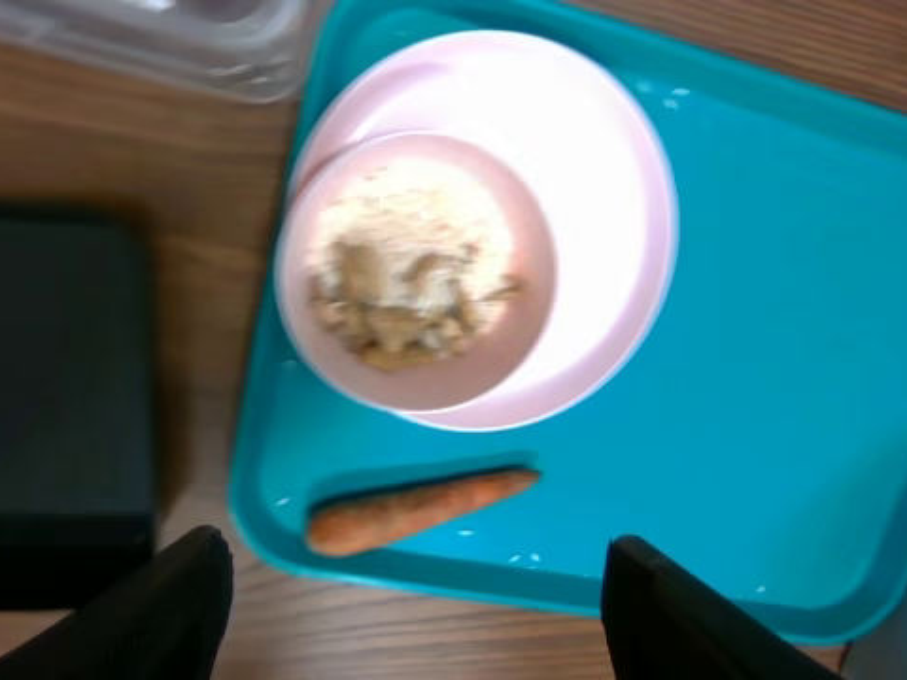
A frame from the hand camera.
Operator: Is the carrot @ (356, 526) on the gripper's right or left side?
Robot: left
Operator: Do I correct left or right to get aligned with the wide pale pink bowl @ (441, 386)?
Robot: right
Operator: Let me know the depth of the carrot @ (356, 526).
Robot: 314 millimeters
Operator: how much further forward from the fingertips to the wide pale pink bowl @ (441, 386)
Robot: 176 millimeters
